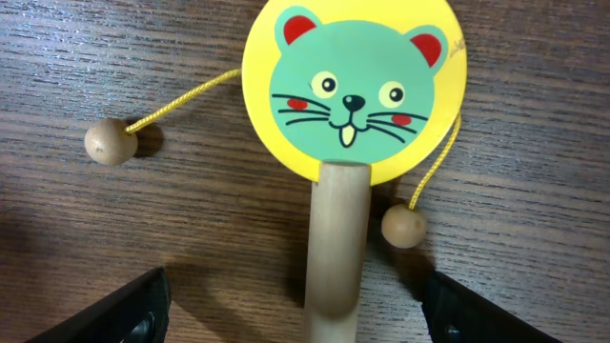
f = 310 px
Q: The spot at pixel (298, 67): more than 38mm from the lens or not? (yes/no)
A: yes
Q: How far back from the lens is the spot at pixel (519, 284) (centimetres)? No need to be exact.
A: Close to 10cm.
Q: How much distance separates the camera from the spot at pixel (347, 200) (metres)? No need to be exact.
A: About 0.07m.
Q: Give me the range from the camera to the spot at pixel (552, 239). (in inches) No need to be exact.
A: 4in, roughly.
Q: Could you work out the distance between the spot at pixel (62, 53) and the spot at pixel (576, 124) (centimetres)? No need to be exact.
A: My estimate is 14cm.
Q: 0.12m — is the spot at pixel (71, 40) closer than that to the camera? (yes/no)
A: yes
